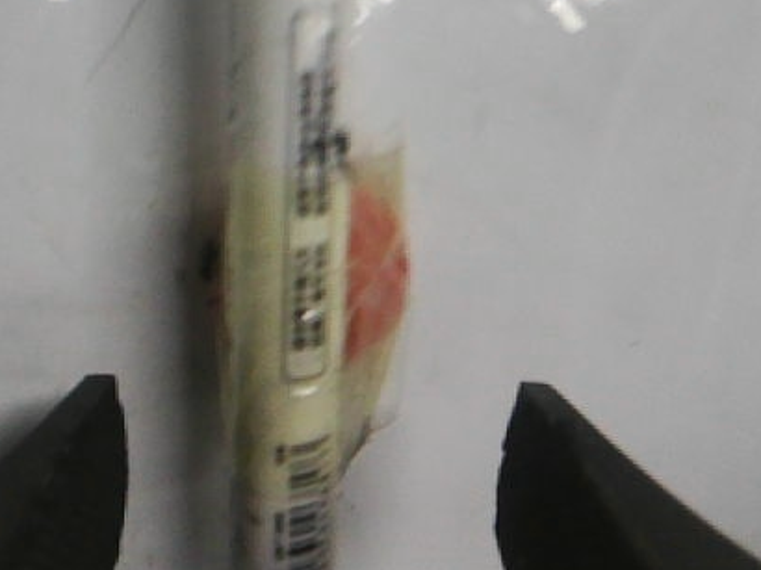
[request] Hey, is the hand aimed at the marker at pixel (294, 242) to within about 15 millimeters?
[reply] No
